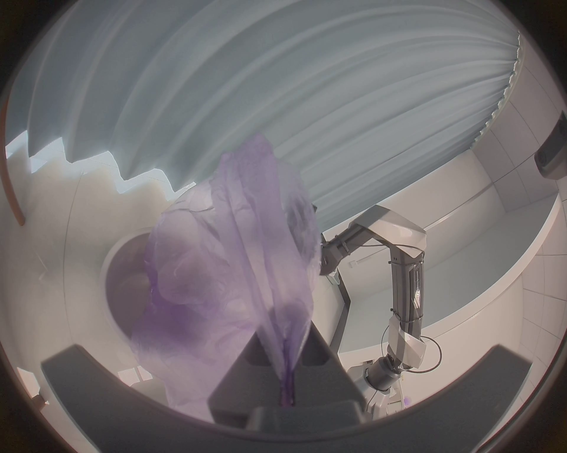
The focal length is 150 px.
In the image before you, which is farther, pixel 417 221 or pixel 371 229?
pixel 417 221

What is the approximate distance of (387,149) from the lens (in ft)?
2.570

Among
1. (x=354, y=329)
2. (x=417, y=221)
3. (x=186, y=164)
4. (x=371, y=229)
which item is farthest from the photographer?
(x=417, y=221)

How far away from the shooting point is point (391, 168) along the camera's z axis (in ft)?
3.222

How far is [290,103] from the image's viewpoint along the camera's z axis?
1.459ft

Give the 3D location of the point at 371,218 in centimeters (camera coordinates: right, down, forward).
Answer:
(16.5, -1.7, 26.4)

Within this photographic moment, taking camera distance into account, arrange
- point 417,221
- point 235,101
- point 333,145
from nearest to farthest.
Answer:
1. point 235,101
2. point 333,145
3. point 417,221

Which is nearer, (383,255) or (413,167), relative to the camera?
(413,167)

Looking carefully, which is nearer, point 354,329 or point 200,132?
point 200,132

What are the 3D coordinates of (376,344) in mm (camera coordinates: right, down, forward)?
(625, 796, 770)

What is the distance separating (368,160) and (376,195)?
2.715 feet

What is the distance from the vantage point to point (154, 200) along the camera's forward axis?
46.0 cm

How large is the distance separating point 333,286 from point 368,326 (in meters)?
0.708

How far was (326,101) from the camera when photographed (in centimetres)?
43.7

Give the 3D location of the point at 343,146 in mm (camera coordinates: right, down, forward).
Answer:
(278, -380, 636)

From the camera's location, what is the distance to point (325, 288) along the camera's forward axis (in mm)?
1501

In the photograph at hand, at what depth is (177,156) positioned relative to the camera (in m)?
0.458

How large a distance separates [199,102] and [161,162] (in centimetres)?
28.1

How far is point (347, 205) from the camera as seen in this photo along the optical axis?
1.466 meters

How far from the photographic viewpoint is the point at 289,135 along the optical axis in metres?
0.522

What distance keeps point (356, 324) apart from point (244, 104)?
1.715 m

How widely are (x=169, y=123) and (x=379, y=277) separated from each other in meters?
2.312

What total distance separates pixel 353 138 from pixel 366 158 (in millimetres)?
282
